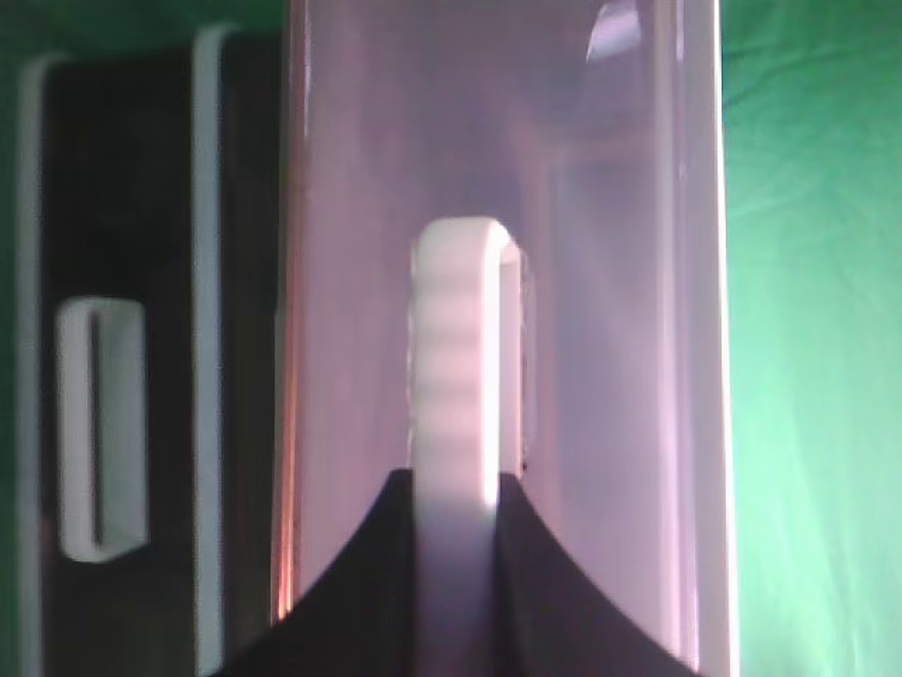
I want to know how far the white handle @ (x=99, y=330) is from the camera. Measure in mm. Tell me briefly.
Relative to the camera, the white handle @ (x=99, y=330) sits at a depth of 305 millimeters.

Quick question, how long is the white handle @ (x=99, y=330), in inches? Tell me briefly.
In real life, the white handle @ (x=99, y=330) is about 4.4 inches long.

